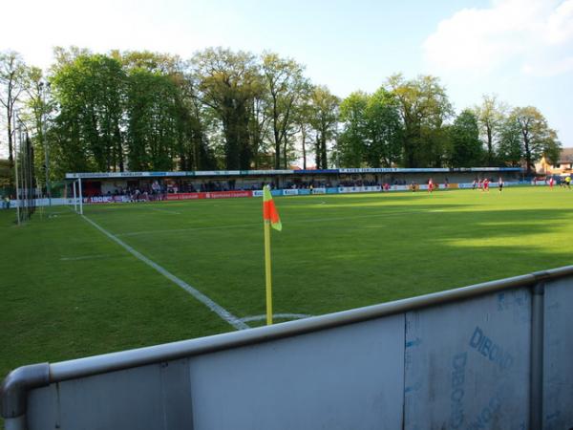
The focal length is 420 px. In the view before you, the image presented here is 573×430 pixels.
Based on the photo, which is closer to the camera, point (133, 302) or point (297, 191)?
point (133, 302)

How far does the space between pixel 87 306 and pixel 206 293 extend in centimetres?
185

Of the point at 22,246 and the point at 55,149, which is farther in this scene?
the point at 55,149

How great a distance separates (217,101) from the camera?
220 ft

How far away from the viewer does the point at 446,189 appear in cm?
6769

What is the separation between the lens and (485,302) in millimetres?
2811

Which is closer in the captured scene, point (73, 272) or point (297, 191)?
point (73, 272)

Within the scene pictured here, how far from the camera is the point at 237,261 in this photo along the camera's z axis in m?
10.1

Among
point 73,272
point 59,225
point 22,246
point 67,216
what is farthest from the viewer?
point 67,216

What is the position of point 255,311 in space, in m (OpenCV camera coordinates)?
(-0.45, 1.39, 6.08)

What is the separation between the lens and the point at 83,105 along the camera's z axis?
53500 millimetres

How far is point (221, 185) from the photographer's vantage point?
61781 mm

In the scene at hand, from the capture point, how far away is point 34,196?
3606 centimetres

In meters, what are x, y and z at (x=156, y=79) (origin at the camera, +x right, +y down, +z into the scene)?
(-17.93, -18.58, 58.19)

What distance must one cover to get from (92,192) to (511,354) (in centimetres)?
5560

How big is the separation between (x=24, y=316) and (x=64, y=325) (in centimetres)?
92

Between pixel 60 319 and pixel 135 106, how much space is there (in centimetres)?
5684

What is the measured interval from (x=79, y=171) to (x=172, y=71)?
23979 mm

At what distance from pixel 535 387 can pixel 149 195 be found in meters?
51.2

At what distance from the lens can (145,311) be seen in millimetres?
6242

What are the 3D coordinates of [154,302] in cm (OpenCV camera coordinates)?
(-211, 139, 675)

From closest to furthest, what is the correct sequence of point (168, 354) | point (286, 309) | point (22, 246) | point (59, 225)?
point (168, 354), point (286, 309), point (22, 246), point (59, 225)

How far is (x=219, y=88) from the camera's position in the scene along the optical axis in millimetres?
66188
